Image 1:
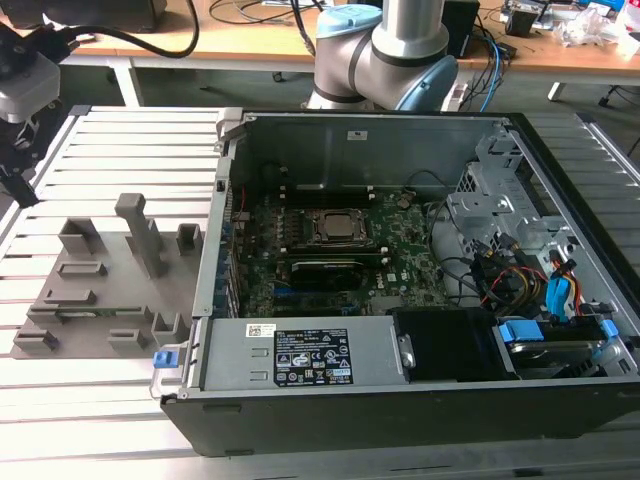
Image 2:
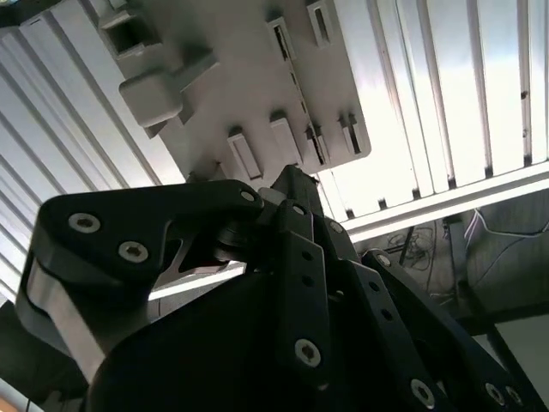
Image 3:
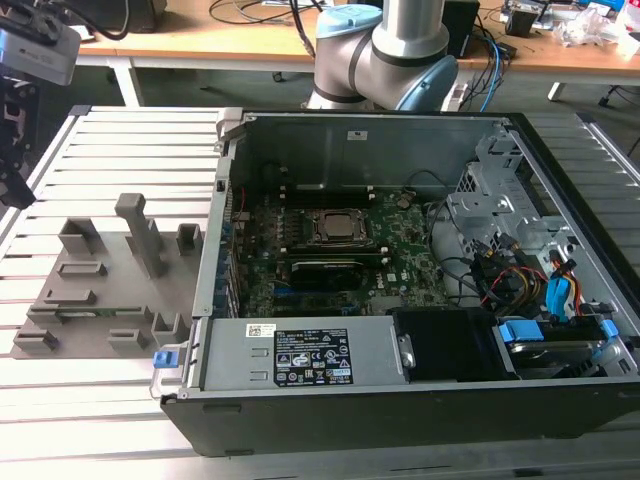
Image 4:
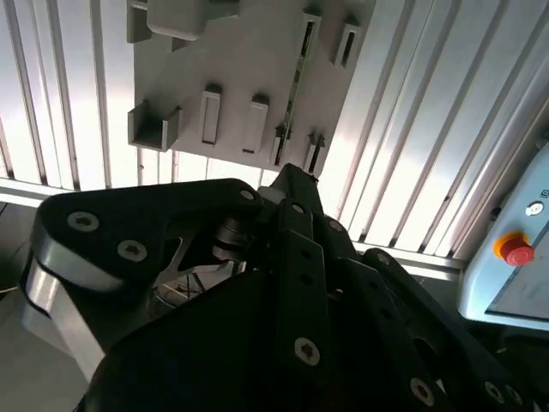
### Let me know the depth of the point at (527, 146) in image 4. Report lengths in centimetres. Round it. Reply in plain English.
Depth: 36 cm.

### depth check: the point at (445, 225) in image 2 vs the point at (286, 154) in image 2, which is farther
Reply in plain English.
The point at (445, 225) in image 2, it's more distant.

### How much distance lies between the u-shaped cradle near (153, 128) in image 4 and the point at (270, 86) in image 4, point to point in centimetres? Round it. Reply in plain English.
Best guess: 13 cm.

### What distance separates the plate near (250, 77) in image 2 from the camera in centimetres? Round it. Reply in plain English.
33 cm.

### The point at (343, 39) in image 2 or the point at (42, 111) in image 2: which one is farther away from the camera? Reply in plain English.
My answer is the point at (42, 111) in image 2.

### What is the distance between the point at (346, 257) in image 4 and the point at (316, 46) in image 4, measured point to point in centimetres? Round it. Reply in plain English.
25 cm

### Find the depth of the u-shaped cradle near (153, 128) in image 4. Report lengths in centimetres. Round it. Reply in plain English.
Close to 35 cm.

